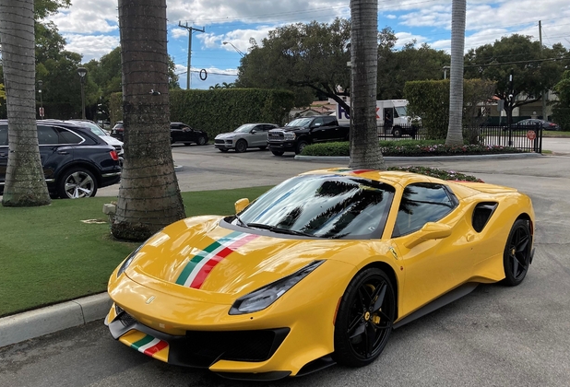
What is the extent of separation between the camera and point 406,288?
369 cm

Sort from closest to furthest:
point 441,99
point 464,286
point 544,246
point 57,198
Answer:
1. point 464,286
2. point 544,246
3. point 57,198
4. point 441,99

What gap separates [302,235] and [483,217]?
2052 millimetres

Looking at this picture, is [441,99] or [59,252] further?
[441,99]

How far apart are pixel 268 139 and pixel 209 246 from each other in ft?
68.4

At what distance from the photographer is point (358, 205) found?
402cm

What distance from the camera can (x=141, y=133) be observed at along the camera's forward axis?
5798 mm

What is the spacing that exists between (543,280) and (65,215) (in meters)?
6.55

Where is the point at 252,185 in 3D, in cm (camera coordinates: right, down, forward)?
(-88, -21, 1337)

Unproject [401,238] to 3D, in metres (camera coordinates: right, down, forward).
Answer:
(0.90, 0.34, 3.81)

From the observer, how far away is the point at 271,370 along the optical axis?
282 cm

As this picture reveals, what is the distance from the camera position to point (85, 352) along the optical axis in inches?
143

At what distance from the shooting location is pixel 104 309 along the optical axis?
4240mm

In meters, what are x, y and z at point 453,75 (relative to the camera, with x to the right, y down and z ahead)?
(6.74, -4.75, 19.81)

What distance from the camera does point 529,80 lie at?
5660 centimetres

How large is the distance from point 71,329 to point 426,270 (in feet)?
9.54

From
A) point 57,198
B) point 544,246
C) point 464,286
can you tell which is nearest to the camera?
point 464,286

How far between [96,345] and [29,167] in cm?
543

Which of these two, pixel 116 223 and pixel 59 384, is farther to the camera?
pixel 116 223

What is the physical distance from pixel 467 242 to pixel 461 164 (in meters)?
14.3

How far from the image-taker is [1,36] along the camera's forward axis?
794cm

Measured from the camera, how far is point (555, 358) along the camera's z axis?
137 inches

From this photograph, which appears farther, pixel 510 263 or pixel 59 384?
pixel 510 263
